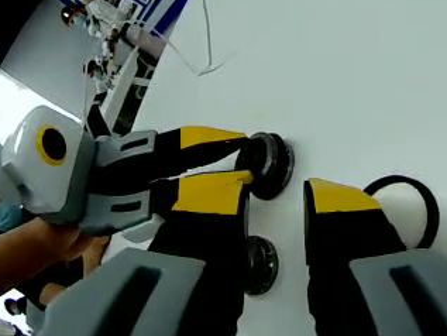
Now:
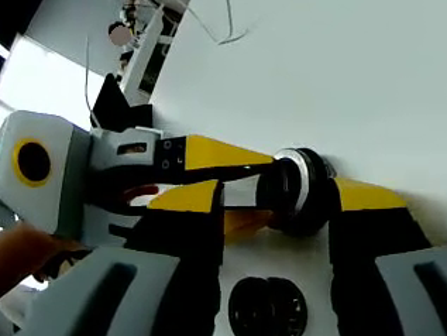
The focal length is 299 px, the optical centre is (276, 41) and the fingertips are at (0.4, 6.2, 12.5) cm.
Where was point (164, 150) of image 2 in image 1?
[163, 140]
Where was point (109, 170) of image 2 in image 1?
[113, 163]
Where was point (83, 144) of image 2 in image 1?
[91, 145]
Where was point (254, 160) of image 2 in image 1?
[233, 136]
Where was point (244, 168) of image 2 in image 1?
[225, 143]
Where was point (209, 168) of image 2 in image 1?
[200, 144]
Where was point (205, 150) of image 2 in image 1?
[196, 134]
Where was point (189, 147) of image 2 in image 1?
[183, 134]
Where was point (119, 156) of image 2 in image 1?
[122, 151]
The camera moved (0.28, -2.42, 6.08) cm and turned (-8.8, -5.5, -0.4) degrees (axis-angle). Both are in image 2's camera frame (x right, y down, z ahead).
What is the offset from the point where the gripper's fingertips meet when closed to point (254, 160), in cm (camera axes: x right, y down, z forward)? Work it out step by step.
Same point in image 1: (233, 136)
Lens distortion: small
Without the rotation = (233, 136) rotated by (8.8, 5.5, 0.4) degrees = (263, 87)
Parallax in y = 87 - 160 = -73 px
Pixels from centre = 87 - 41 = 46 px
Depth = (focal length × move down - pixels from centre × move ahead) / parallax = (299 × (-2.42) - 46 × 6.08) / (-73) = (-723.58 - 279.68) / (-73) = -1003.26 / (-73) = 13.7 cm
Right of the camera ≈ -1.1 cm
Down from the camera ≈ 5.8 cm
From the fingertips = (right, down, depth) - fingertips = (-1.1, 5.8, 13.7) - (0.4, 6.2, 12.5) = (-1.5, -0.4, 1.2) cm
Would closing now pinch that exact spot? maybe
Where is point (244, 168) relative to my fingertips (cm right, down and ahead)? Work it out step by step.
Same point in image 1: (225, 143)
Lens distortion: large, but it mostly cancels out here
Without the rotation = (225, 143) rotated by (8.8, 5.5, 0.4) degrees = (255, 93)
Parallax in y = 93 - 168 = -75 px
Pixels from centre = 93 - 41 = 52 px
Depth = (focal length × move down - pixels from centre × move ahead) / parallax = (299 × (-2.42) - 52 × 6.08) / (-75) = (-723.58 - 316.16) / (-75) = -1039.74 / (-75) = 13.9 cm
Right of the camera ≈ -1.6 cm
Down from the camera ≈ 6.3 cm
From the fingertips = (right, down, depth) - fingertips = (-1.6, 6.3, 13.9) - (0.4, 6.2, 12.5) = (-2.0, 0.1, 1.4) cm
Would closing now pinch that exact spot? maybe
